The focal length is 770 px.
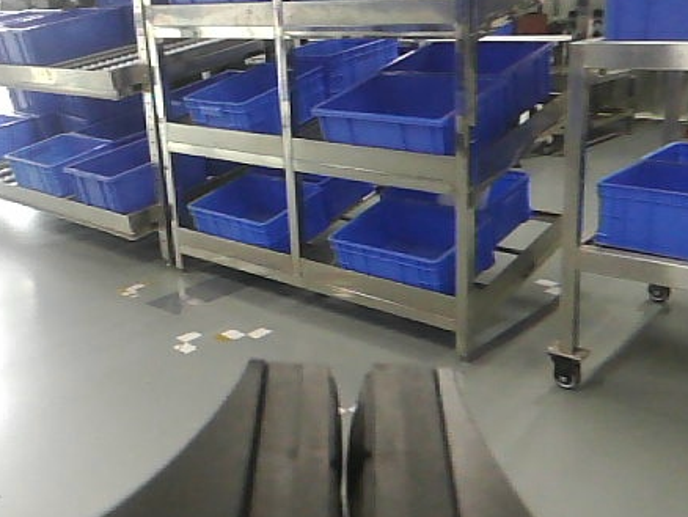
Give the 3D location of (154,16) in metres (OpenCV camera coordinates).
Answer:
(-0.631, -0.807, 2.565)

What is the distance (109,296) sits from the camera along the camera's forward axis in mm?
2657

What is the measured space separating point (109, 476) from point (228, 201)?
4.428 feet

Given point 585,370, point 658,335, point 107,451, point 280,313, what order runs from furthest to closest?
point 280,313 → point 658,335 → point 585,370 → point 107,451

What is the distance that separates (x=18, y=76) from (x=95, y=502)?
206.4cm

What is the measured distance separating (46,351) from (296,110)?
102.2 cm

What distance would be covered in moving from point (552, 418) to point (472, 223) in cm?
52.2

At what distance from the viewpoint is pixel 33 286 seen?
2753mm

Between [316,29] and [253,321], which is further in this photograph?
[253,321]

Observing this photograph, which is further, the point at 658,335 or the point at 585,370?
the point at 658,335

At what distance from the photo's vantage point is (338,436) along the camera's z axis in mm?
96

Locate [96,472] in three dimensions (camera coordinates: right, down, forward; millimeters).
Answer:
(-540, 467, 1695)

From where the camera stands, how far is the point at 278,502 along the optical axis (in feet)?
0.267

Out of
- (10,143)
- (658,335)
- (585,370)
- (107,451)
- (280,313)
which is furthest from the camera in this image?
(10,143)

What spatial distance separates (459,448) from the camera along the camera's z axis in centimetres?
9.2

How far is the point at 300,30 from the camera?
7.110 ft

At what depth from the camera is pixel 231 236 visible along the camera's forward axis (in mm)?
2641

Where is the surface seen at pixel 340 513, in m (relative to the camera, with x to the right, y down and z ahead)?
(0.000, 0.027, 0.082)

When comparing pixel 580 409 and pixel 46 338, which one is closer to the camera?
pixel 580 409

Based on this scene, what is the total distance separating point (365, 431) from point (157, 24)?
105.20 inches

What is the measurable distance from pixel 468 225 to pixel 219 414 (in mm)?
1958

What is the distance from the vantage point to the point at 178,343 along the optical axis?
229.1 cm

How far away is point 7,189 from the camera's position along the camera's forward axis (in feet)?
11.012
